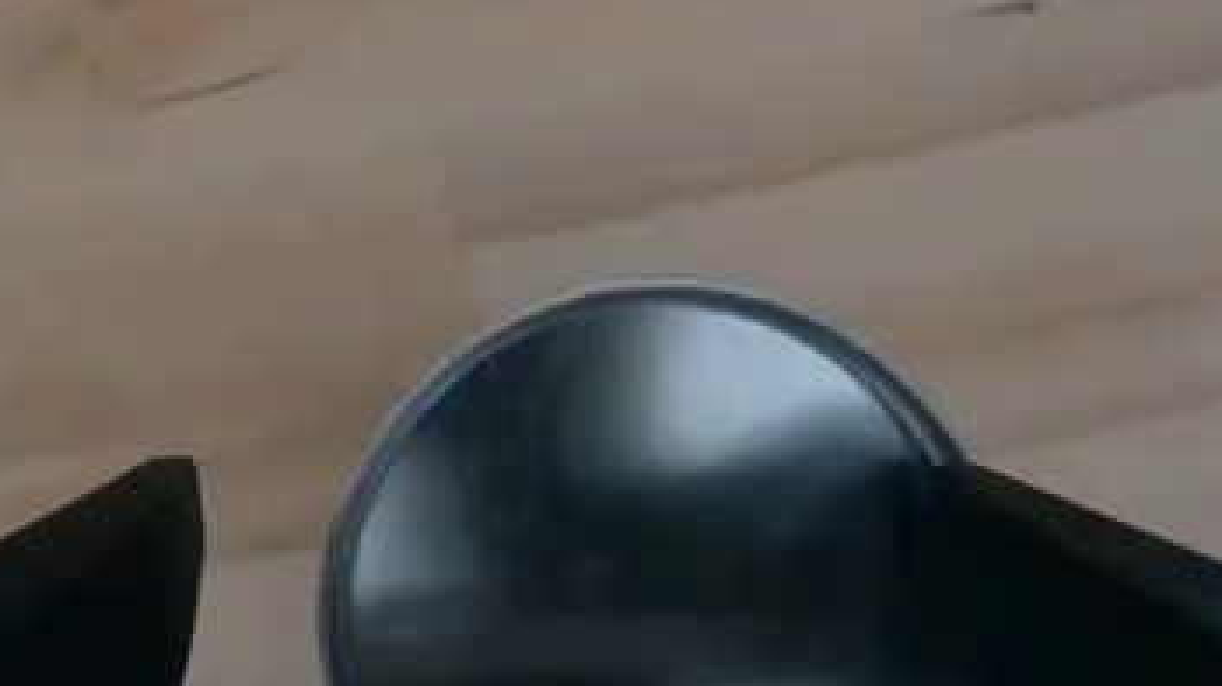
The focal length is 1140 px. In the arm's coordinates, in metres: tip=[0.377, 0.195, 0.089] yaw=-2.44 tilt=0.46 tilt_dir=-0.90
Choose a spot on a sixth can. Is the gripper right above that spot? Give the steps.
Sixth can: pixel (635, 600)
Where the gripper would land: (585, 520)
Gap right in the image ≈ 0.005 m
Gap up in the image ≈ -0.007 m
Image right, in the arm's axes = (cos(yaw), sin(yaw)) = (cos(-2.44), sin(-2.44)) = (-0.764, -0.645)
Image up, in the arm's axes = (-sin(yaw), cos(yaw)) = (0.645, -0.764)
Move = gap right × image right + gap up × image up = 0.005 × (-0.764, -0.645) + (-0.007) × (0.645, -0.764) = (-0.008, 0.002) m
Goal = tip + move = (0.377, 0.195) + (-0.008, 0.002) = (0.369, 0.197) m
Length of the move = √((-0.008)² + 0.002²) = 0.008 m
Lined up (within 0.02 m)? 0.008 < 0.02, so yes
